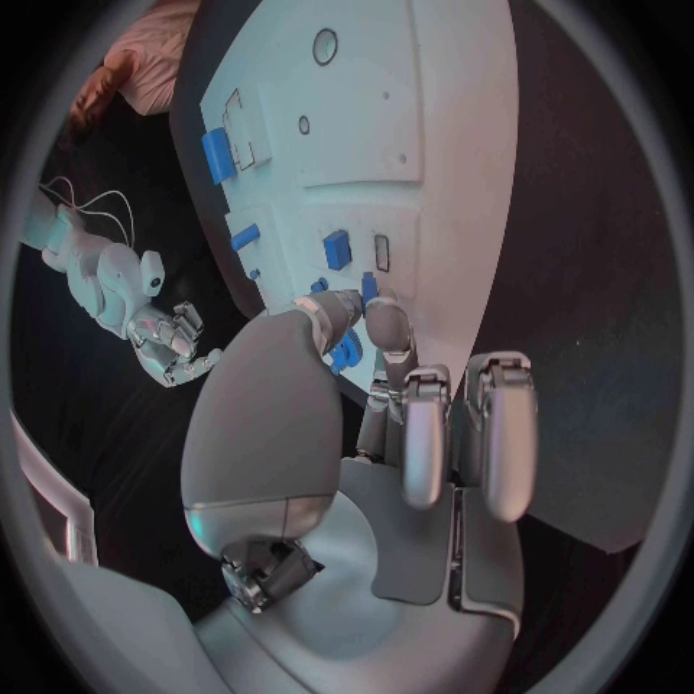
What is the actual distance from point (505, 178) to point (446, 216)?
1.57 inches

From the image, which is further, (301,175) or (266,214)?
(266,214)

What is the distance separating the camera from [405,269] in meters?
0.135

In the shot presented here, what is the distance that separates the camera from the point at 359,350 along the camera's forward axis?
23.9 cm

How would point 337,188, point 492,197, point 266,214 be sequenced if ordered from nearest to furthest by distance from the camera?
point 492,197
point 337,188
point 266,214

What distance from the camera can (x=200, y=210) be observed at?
0.358 metres

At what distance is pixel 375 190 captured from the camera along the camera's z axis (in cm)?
11.9

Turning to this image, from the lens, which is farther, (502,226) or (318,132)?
(318,132)

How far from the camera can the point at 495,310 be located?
4.44 inches

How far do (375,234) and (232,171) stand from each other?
0.683 feet

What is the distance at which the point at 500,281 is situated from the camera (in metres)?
0.102

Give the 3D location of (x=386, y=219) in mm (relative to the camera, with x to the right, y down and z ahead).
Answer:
(25, -69, 122)

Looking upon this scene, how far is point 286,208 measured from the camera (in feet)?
0.604

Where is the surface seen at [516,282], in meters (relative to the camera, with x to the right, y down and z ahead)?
(0.104, -0.032, 0.095)

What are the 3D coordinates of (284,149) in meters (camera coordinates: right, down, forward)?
(-0.060, -0.145, 0.141)

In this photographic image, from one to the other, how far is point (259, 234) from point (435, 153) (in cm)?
21.7

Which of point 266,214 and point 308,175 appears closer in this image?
point 308,175

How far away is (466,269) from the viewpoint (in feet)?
0.363

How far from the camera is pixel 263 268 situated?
10.57 inches

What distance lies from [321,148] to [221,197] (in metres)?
0.261

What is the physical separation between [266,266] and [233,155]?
0.427 feet

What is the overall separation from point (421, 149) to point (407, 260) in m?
0.060

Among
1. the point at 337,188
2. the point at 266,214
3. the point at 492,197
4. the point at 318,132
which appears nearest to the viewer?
the point at 492,197
